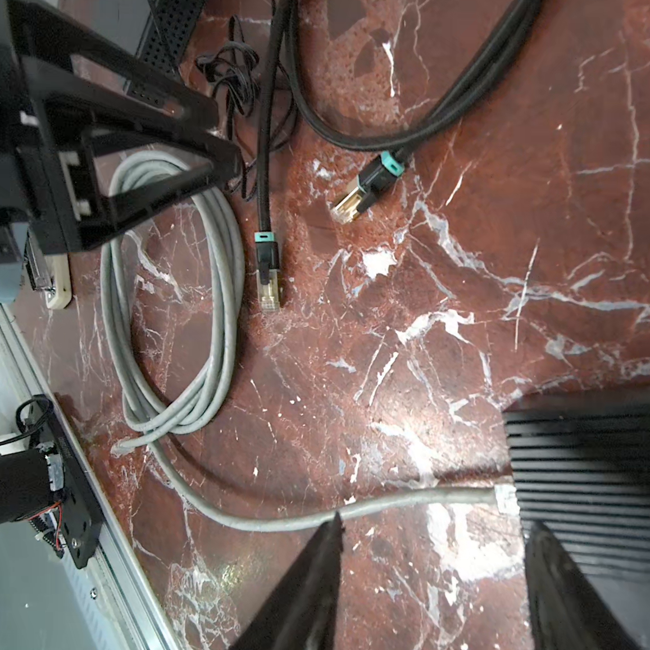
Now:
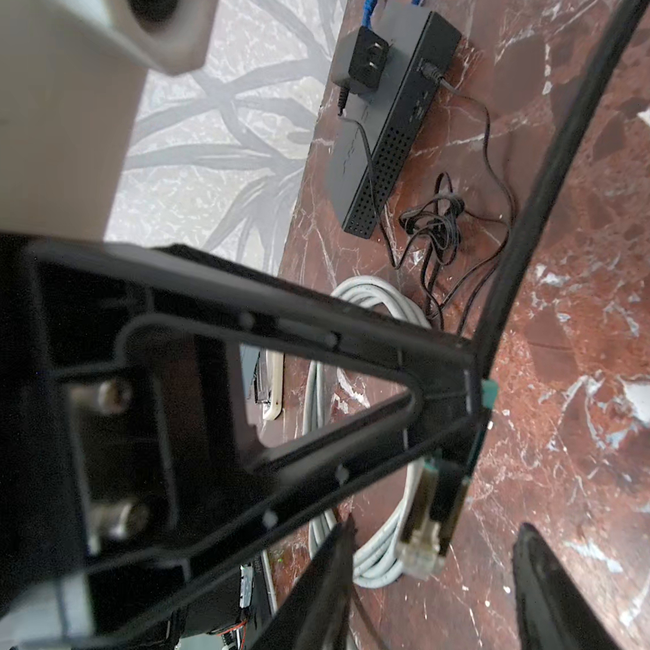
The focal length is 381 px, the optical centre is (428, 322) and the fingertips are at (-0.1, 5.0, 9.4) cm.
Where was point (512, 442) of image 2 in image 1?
[296, 301]
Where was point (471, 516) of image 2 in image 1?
[267, 359]
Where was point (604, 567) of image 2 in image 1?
[347, 371]
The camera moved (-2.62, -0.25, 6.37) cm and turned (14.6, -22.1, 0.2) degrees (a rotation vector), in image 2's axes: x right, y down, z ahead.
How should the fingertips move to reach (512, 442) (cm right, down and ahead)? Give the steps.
Match in image 1: (296, 301)
Lens distortion: small
Without the rotation = (296, 301) rotated by (-14.6, 22.1, -0.2) degrees = (448, 399)
Disparity in x = 448 − 512 = -64 px
Pixels from centre = 448 − 428 = 20 px
Depth = (focal length × move right − pixels from centre × move ahead) ÷ disparity = (381 × (-2.62) − 20 × 6.37) ÷ (-64) = (-998.22 − 127.4) ÷ (-64) = -1125.62 ÷ (-64) = 17.6 cm
Right of the camera ≈ 3.9 cm
Down from the camera ≈ 5.2 cm
Offset = (right, down, depth) − fingertips = (3.9, 5.2, 17.6) − (-0.1, 5.0, 9.4) = (4.0, 0.2, 8.2) cm
Between the fingers? no
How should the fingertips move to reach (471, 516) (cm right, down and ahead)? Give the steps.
Match in image 1: (267, 359)
Lens distortion: small, but non-square pixels can throw off triangulation
Depth ≈ 18.6 cm
Right of the camera ≈ 2.1 cm
Down from the camera ≈ 8.9 cm
Offset = (right, down, depth) − fingertips = (2.1, 8.9, 18.6) − (-0.1, 5.0, 9.4) = (2.2, 3.9, 9.2) cm
Between the fingers? no
